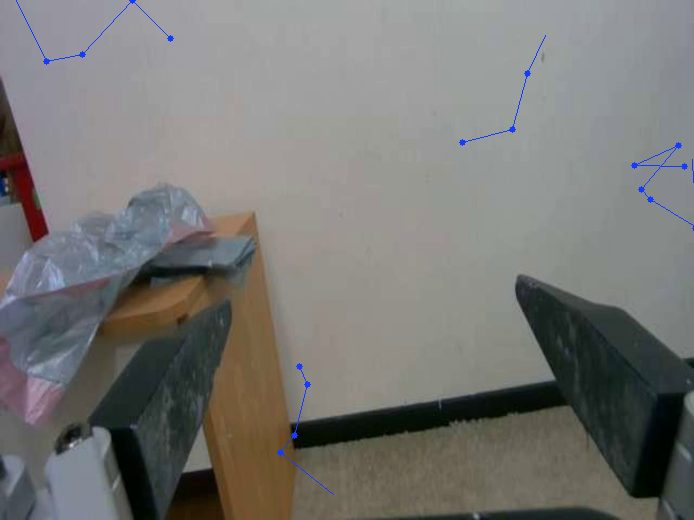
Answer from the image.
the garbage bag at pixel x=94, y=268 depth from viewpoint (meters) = 0.362
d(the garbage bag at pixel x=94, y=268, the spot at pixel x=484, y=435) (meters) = 0.775
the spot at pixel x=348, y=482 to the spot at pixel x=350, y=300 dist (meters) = 0.291
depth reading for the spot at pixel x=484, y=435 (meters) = 0.801
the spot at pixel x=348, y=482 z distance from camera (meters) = 0.750
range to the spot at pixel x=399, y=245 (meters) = 0.723
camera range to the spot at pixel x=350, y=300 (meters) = 0.751
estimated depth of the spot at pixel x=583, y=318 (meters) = 0.093
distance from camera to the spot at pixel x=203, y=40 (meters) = 0.619
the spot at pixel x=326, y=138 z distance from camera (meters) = 0.666
